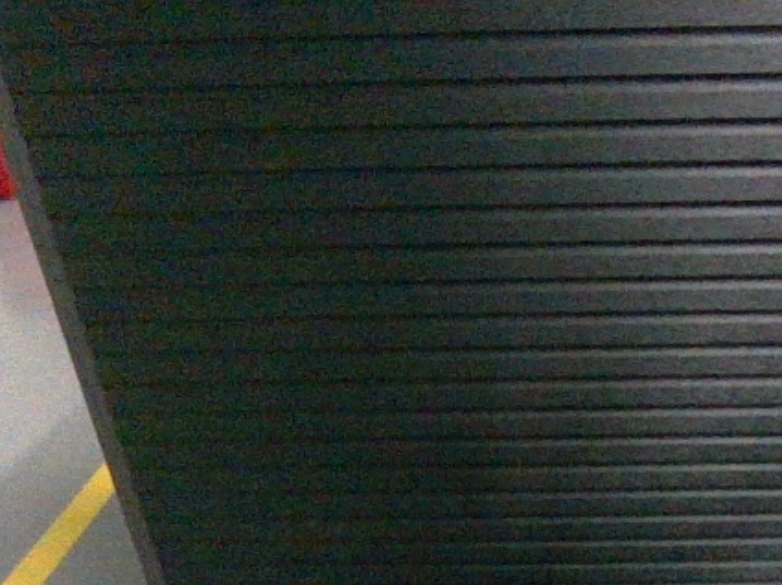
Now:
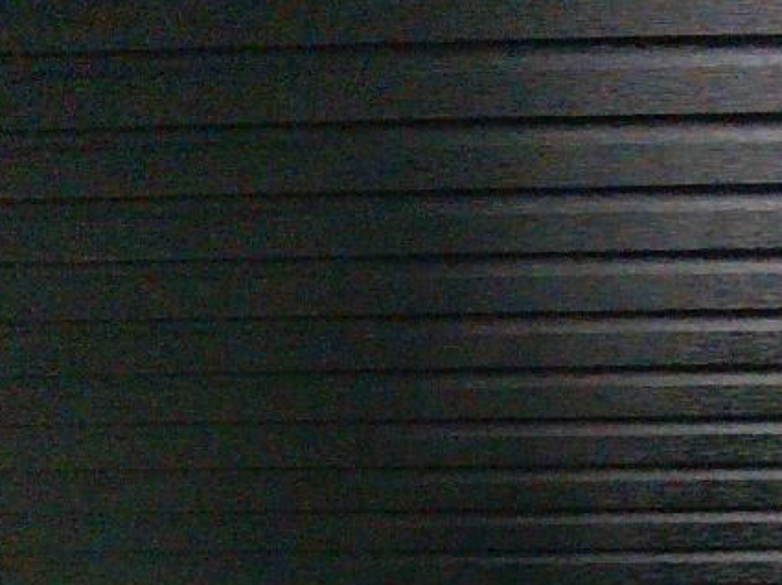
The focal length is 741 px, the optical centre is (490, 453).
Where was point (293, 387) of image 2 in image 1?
[370, 289]
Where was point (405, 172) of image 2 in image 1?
[445, 149]
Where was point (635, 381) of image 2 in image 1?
[589, 285]
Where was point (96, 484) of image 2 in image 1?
[235, 360]
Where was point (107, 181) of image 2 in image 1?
[264, 155]
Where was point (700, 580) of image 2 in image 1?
[638, 429]
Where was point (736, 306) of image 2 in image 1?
[651, 234]
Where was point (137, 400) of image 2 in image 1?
[268, 299]
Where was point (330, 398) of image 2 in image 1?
[393, 297]
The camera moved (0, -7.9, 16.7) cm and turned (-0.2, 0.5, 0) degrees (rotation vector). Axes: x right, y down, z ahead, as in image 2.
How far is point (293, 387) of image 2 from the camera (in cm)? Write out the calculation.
In image 1: (370, 289)
Lens distortion: small
Corrected for the turn = (370, 289) rotated by (0.2, -0.5, 0) degrees = (363, 286)
Disparity in y = 286 - 387 = -101 px
Pixels from centre = 286 - 453 = -167 px
Depth = (focal length * move down - pixels from centre * move ahead) / disparity = (741 * (-7.9) - (-167) * 16.7) / (-101) = (-5853.9 - (-2788.9)) / (-101) = -3065 / (-101) = 30.3 cm
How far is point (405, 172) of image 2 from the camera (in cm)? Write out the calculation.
In image 1: (445, 149)
Lens distortion: small
Corrected for the turn = (445, 149) rotated by (0.2, -0.5, 0) degrees = (438, 146)
Disparity in x = 438 - 405 = 33 px
Pixels from centre = 438 - 490 = -52 px
Depth = (focal length * move right - pixels from centre * move ahead) / disparity = (741 * 0 - (-52) * 16.7) / 33 = (0 - (-868.4)) / 33 = 868.4 / 33 = 26.3 cm
